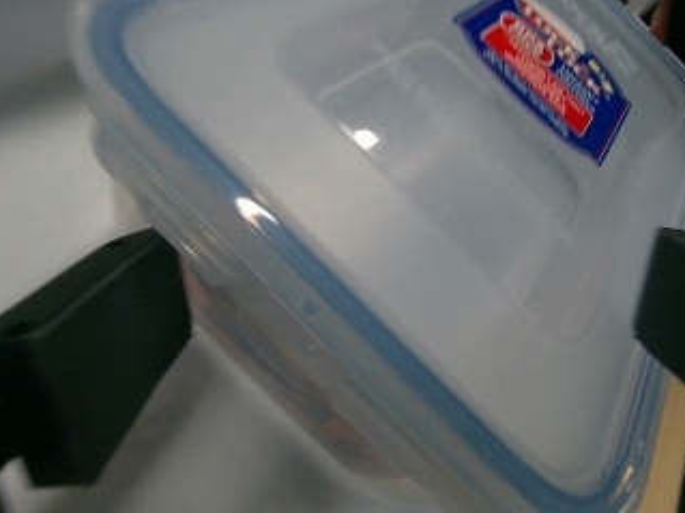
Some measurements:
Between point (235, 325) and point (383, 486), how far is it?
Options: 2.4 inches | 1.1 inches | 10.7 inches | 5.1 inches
2.4 inches
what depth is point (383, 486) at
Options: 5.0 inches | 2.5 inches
5.0 inches
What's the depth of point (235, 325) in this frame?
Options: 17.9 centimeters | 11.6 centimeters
11.6 centimeters
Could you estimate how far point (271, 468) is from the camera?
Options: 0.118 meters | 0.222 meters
0.118 meters
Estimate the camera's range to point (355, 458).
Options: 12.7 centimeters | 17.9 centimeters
12.7 centimeters
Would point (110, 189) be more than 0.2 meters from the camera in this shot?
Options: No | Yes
No
